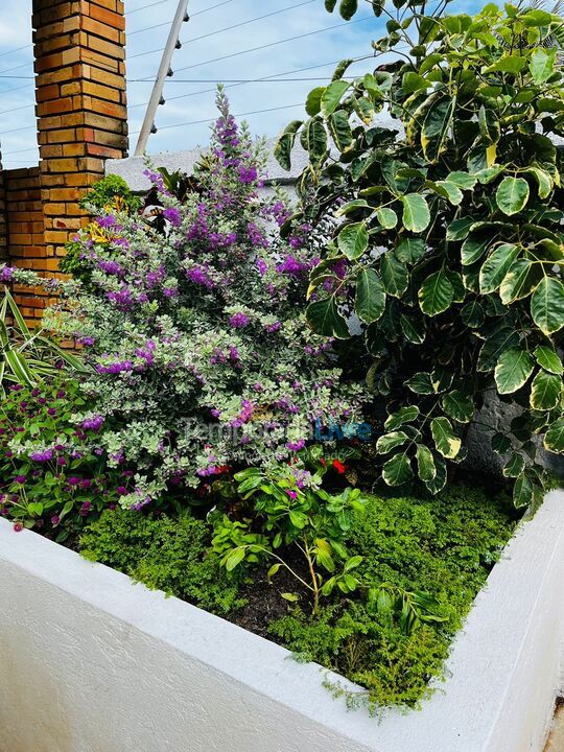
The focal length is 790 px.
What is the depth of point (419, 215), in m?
2.489
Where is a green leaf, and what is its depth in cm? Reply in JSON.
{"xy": [437, 127], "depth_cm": 263.1}
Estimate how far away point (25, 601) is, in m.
2.737
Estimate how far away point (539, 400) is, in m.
2.572
